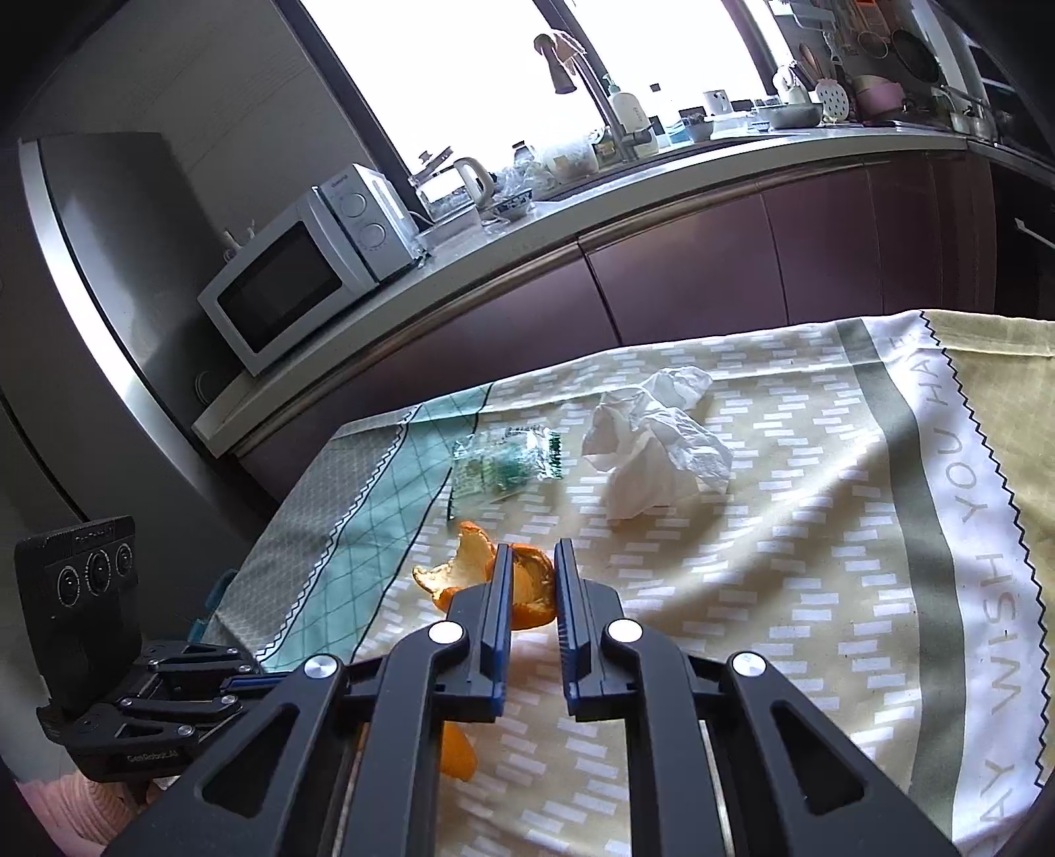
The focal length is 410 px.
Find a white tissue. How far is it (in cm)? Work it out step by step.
Position in the image: (643, 438)
Edge pixels: (638, 385), (671, 505)
Apparent size = √((671 - 638)² + (505 - 385)²) = 124 px
Real size ≈ 5.8 cm
Distance from the camera = focal length · real size / apparent size = 410 · 5.8 / 124 = 19.2 cm
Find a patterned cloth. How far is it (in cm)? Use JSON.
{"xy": [862, 552], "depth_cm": 11.9}
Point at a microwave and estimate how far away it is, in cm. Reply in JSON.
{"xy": [349, 236], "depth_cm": 62.5}
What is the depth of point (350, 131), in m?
0.740
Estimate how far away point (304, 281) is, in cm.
65.0
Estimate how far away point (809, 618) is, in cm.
11.5
